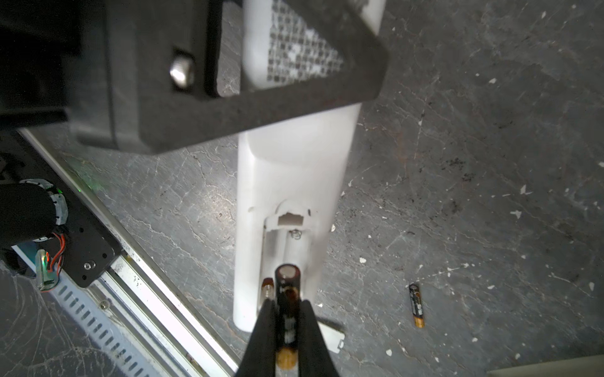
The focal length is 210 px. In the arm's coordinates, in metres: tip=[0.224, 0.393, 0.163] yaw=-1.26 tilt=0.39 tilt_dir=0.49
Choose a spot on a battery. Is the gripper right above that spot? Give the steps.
Battery: pixel (287, 286)
Where the gripper would land: (296, 223)
Error right in the image ≈ 0.002 m
Error up in the image ≈ 0.016 m, after correcting for the viewing angle (in raw pixels, the point is below the landing spot)
Image right, in the arm's axes = (cos(yaw), sin(yaw)) = (cos(-1.26), sin(-1.26)) = (0.306, -0.952)
Image up, in the arm's axes = (-sin(yaw), cos(yaw)) = (0.952, 0.306)
Move = error right × image right + error up × image up = 0.002 × (0.306, -0.952) + 0.016 × (0.952, 0.306) = (0.016, 0.003) m
Target = tip + move = (0.224, 0.393) + (0.016, 0.003) = (0.240, 0.396) m
Distance to move = √(0.016² + 0.003²) = 0.016 m
Lined up (within 0.02 m)? 0.016 < 0.02, so yes
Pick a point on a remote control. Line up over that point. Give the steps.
Remote control: pixel (287, 183)
Where the gripper would land: (296, 223)
Error right in the image ≈ 0.001 m
Error up in the image ≈ 0.053 m
Image right, in the arm's axes = (cos(yaw), sin(yaw)) = (cos(-1.26), sin(-1.26)) = (0.306, -0.952)
Image up, in the arm's axes = (-sin(yaw), cos(yaw)) = (0.952, 0.306)
Move = error right × image right + error up × image up = 0.001 × (0.306, -0.952) + 0.053 × (0.952, 0.306) = (0.051, 0.015) m
Target = tip + move = (0.224, 0.393) + (0.051, 0.015) = (0.275, 0.408) m
Distance to move = √(0.051² + 0.015²) = 0.053 m
Lined up before the move (within 0.02 m)? 0.053 ≥ 0.02, so no
